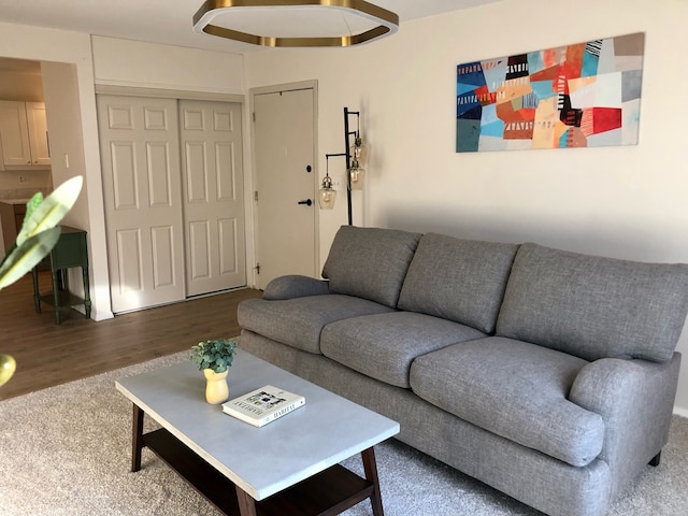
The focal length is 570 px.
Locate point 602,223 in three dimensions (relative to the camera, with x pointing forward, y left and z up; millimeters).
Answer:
(3176, -1444, 195)

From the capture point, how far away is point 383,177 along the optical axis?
4320 millimetres

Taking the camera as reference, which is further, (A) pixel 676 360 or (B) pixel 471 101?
(B) pixel 471 101

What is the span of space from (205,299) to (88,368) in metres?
1.83

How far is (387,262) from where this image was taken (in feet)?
11.1

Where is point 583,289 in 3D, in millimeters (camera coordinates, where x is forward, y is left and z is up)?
(2457, -1034, -137)

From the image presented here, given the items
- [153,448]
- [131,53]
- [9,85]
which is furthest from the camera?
[9,85]

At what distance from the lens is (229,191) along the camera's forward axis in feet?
18.3

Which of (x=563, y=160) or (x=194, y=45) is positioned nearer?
(x=563, y=160)

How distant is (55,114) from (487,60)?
3637mm

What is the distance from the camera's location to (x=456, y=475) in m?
2.42

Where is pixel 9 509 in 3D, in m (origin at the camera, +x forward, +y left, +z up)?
(2.20, 1.29, -0.97)

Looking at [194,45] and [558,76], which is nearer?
[558,76]

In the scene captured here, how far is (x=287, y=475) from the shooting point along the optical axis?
65.5 inches

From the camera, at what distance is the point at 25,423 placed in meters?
2.90

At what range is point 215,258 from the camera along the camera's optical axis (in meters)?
5.59

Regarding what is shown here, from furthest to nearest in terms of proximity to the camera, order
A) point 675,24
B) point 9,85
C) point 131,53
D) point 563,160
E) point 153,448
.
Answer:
point 9,85 > point 131,53 > point 563,160 > point 675,24 > point 153,448

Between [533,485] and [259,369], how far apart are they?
3.90 feet

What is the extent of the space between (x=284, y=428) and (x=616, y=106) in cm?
241

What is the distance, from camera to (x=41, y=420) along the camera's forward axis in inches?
115

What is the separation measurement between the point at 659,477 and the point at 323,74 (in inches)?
145

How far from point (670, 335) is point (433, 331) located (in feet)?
3.22

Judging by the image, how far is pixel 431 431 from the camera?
239cm
